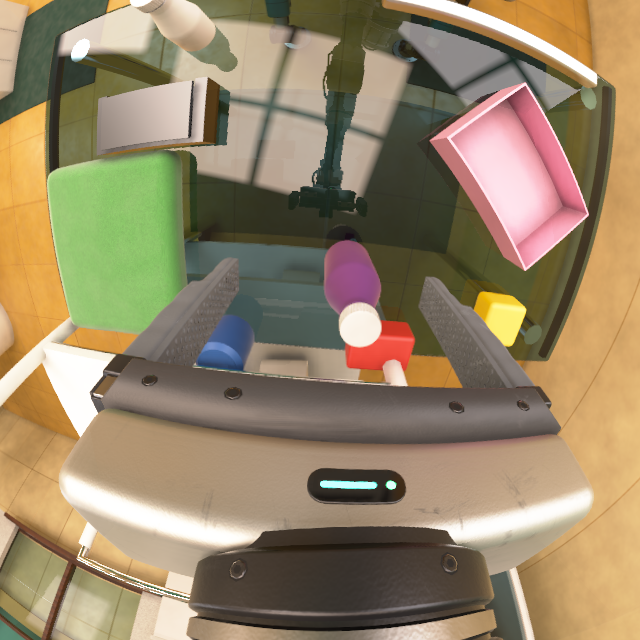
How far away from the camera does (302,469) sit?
54 millimetres

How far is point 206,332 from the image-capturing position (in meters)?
0.15

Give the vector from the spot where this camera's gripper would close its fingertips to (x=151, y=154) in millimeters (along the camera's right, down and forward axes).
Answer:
(-211, -174, 84)

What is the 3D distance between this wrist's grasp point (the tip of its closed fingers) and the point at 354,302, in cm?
5.0

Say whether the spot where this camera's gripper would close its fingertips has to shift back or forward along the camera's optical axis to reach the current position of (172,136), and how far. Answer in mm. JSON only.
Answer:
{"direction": "forward", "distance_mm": 66}

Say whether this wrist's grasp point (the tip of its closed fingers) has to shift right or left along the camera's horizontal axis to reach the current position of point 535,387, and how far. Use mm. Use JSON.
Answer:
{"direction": "right", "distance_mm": 76}

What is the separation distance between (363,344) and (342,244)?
0.16 metres

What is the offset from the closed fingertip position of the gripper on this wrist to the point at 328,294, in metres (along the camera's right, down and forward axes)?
(0.000, 0.000, 0.096)

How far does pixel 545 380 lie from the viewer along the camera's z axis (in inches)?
46.42

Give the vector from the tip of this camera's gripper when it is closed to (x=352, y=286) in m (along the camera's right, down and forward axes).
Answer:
(0.021, -0.005, 0.069)

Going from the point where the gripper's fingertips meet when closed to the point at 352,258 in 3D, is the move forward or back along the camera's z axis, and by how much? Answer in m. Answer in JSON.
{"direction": "forward", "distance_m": 0.106}

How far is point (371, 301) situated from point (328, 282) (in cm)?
5.5

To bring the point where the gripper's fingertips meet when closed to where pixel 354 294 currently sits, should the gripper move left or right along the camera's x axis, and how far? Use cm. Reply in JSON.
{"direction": "right", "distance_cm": 2.2}

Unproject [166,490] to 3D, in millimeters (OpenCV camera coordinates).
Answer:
(-28, 32, 45)

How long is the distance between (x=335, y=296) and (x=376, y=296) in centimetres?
4.0

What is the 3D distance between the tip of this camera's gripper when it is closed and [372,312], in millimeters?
50

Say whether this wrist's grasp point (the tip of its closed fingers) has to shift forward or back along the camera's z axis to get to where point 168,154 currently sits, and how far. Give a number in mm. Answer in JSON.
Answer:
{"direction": "forward", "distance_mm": 89}

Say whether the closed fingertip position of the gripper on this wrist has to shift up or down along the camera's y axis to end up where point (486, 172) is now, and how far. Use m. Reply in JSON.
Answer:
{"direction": "up", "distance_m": 0.170}

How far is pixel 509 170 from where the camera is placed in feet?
1.06

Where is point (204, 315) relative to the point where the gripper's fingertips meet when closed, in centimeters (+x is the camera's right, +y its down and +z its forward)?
(-6.5, 2.4, -6.3)
